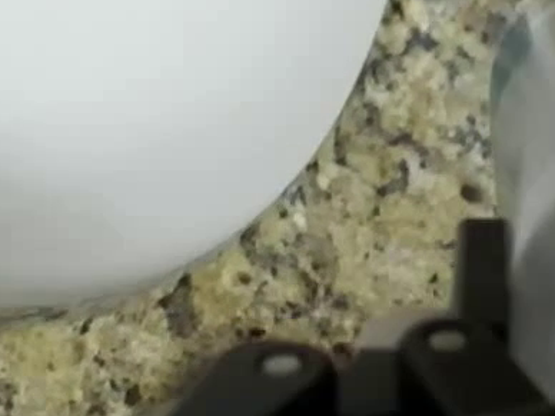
How much distance separates the camera from the spot at 223,318? Answer: 12.2 inches
What's the camera depth reading for the spot at 53,275? Answer: 12.9 inches
How far away does the spot at 365,150 sit from the point where this was shot? Answer: 10.9 inches
Is the spot at 504,226 less than 3 inches away from where the picture was taken? Write 1 for yes and 0 for no. Answer: 0
Estimate the distance from the camera to the spot at 398,308. Answer: 11.5 inches
Give the 3D distance separating the spot at 53,275 and the spot at 488,165. Answer: 5.3 inches
